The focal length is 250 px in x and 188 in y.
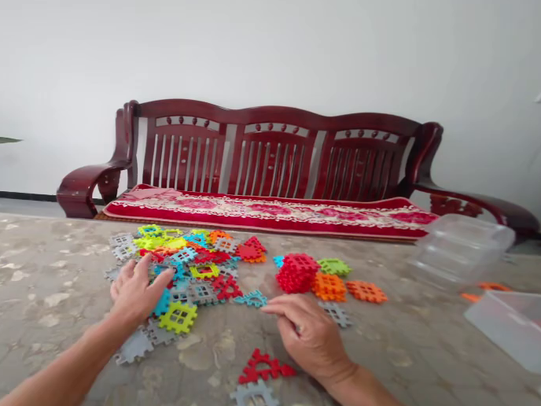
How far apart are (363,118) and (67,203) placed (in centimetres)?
153.8

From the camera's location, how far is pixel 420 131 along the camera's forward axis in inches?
62.31

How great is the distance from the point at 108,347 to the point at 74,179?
2.661ft

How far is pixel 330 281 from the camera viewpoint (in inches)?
20.99

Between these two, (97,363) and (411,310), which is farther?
(411,310)

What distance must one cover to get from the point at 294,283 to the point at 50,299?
1.415 feet

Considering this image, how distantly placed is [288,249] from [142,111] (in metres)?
1.190

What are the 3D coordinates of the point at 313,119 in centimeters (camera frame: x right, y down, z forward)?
(22.1, -60.3, 142.2)

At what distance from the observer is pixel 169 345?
1.097 ft

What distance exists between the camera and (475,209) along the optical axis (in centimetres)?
134.3

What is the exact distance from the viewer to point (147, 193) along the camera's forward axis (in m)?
1.167

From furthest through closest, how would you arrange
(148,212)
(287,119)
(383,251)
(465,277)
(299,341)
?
(287,119), (148,212), (383,251), (465,277), (299,341)

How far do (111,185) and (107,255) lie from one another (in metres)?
0.777

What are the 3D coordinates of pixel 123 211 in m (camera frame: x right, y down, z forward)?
(-0.597, 0.048, 0.907)

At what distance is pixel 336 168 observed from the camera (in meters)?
1.548

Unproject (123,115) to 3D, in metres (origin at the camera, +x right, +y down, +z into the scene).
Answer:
(-0.746, -0.605, 1.118)

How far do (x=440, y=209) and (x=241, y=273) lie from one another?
4.233 feet

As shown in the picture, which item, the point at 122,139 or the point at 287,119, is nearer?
the point at 122,139

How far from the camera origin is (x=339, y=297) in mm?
518

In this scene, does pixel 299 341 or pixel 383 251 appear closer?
pixel 299 341

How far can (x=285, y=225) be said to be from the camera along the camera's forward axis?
3.406 ft

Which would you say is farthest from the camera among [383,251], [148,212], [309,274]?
[148,212]

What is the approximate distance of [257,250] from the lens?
1.975ft
